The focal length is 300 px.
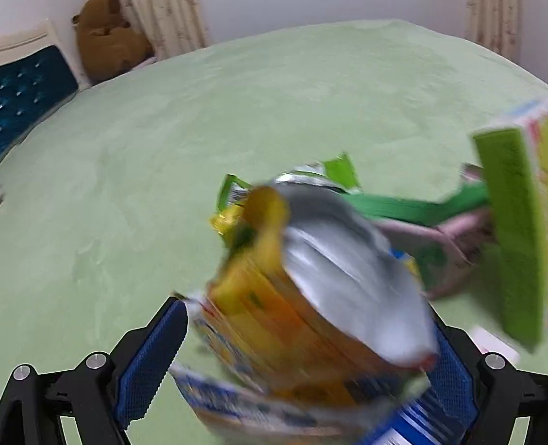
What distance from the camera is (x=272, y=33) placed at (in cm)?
120.5

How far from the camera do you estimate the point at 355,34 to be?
88.1 centimetres

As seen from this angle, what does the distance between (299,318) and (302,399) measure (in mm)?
51

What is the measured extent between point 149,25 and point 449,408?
7.644 ft

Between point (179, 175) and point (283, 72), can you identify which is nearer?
point (179, 175)

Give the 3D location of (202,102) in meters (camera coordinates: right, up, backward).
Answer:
(-0.155, 0.253, -0.591)

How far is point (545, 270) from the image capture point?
0.353ft

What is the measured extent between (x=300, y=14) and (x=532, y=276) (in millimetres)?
2058

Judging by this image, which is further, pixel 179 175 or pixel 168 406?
pixel 179 175

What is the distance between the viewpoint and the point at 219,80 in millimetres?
696

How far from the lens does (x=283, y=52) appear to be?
811 millimetres

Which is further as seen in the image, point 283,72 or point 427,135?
point 283,72

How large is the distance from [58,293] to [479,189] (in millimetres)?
398

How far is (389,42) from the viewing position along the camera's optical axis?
2.359ft

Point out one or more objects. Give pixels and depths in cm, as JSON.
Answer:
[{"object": "lime-green cardboard box", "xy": [532, 217], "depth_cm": 10.3}, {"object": "pale green plush bed", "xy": [245, 100], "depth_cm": 53.1}, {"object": "snack wrapper", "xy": [314, 294], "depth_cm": 7.5}]

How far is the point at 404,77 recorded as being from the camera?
0.480 m

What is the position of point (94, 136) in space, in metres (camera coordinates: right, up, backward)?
(-0.466, 0.218, -0.657)

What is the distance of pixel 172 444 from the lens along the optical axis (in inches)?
5.63
